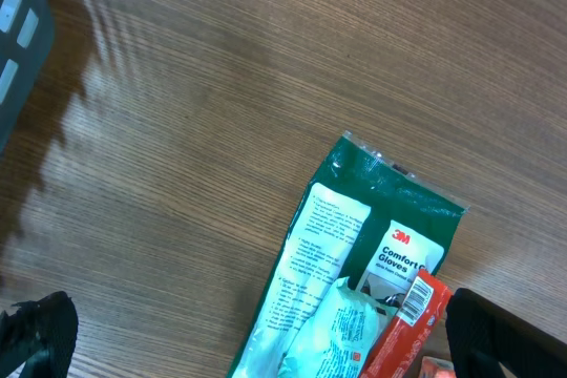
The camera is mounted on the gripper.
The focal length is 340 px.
Query: How distant is the red bar located at (405, 315) from the gripper fingertips?
Result: About 183 mm
